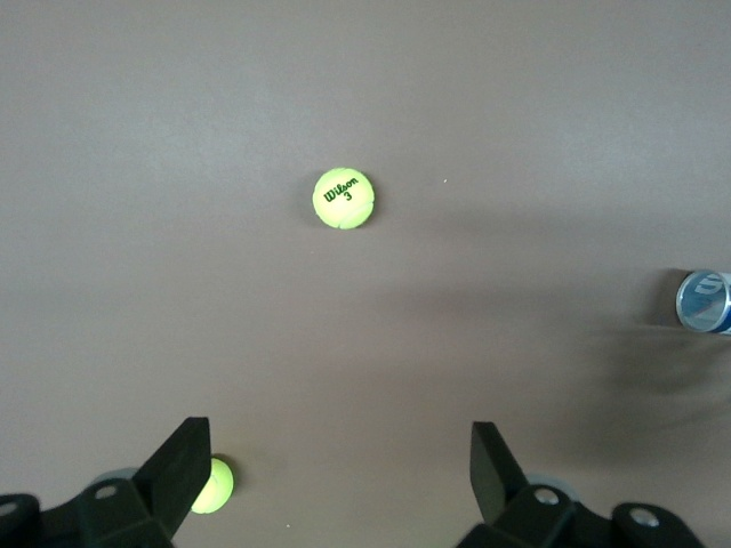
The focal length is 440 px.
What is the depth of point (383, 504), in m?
0.629
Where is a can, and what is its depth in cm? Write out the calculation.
Location: (704, 291)
Endpoints: (703, 270), (703, 331)
Size in pixels = 331 − 270 = 61 px
Actual size ≈ 7.7 cm
Distance from the camera = focal length × actual size / size in pixels = 440 × 7.7 / 61 = 55.5 cm
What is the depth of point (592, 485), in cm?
62.3
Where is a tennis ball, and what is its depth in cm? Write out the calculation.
Location: (344, 196)
Endpoints: (313, 198), (374, 198)
Size in pixels = 374 − 313 = 61 px
Actual size ≈ 6.7 cm
Distance from the camera = focal length × actual size / size in pixels = 440 × 6.7 / 61 = 48.3 cm
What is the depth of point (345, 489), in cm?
62.4
